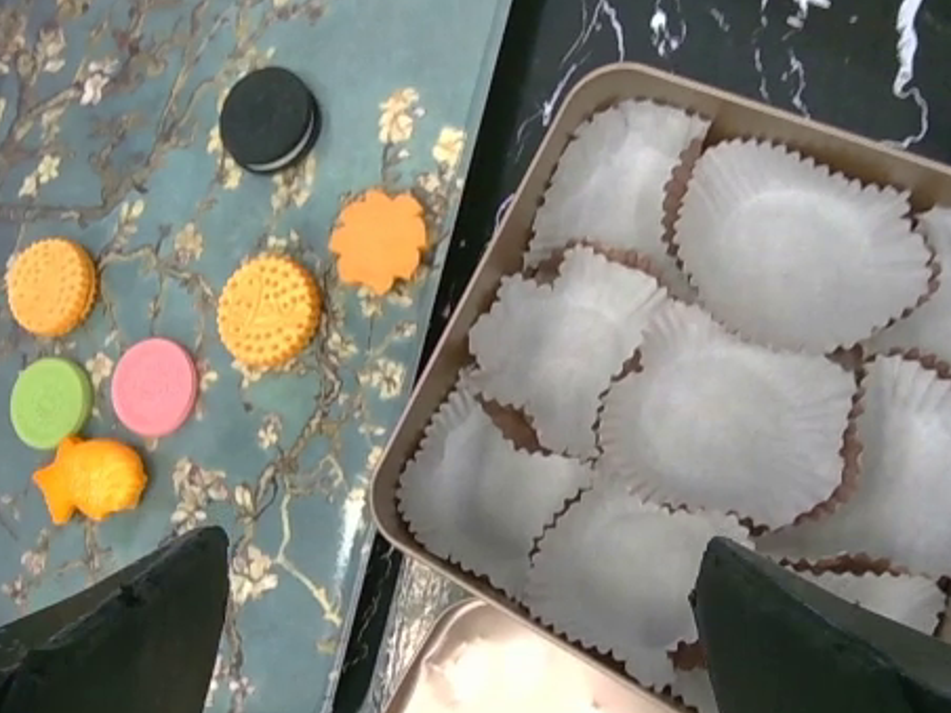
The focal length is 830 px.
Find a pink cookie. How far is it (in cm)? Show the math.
Location: (152, 390)
Endpoints: (154, 339), (154, 436)
Apparent size = 436 - 339 = 97 px
Actual size ~ 4.4 cm
Distance from the camera = focal length * actual size / apparent size = 830 * 4.4 / 97 = 37.6 cm
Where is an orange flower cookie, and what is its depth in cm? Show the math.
Location: (377, 242)
Endpoints: (363, 286), (395, 196)
Apparent size = sqrt((395 - 363)**2 + (286 - 196)**2) = 96 px
Actual size ~ 3.9 cm
Distance from the camera = focal length * actual size / apparent size = 830 * 3.9 / 96 = 33.7 cm
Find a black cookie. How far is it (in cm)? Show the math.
Location: (270, 112)
Endpoints: (233, 157), (304, 85)
Apparent size = sqrt((304 - 233)**2 + (157 - 85)**2) = 101 px
Actual size ~ 4.5 cm
Distance from the camera = focal length * actual size / apparent size = 830 * 4.5 / 101 = 37.0 cm
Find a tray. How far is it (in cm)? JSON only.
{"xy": [102, 47], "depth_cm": 41.5}
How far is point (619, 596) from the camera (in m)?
0.286
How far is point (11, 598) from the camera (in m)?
0.396
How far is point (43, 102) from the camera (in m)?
0.423
